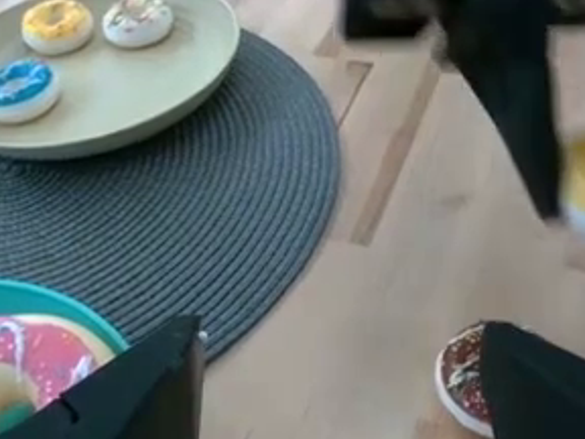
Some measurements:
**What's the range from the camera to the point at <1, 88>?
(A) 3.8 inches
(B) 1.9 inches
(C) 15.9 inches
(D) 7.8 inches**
(C)

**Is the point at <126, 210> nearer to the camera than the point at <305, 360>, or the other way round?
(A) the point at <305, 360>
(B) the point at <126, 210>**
(A)

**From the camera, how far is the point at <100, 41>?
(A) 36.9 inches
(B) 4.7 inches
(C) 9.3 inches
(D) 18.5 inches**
(D)

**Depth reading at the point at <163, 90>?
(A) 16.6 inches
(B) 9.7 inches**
(A)

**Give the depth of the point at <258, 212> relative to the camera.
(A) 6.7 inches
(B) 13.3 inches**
(B)

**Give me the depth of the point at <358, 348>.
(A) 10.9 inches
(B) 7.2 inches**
(A)

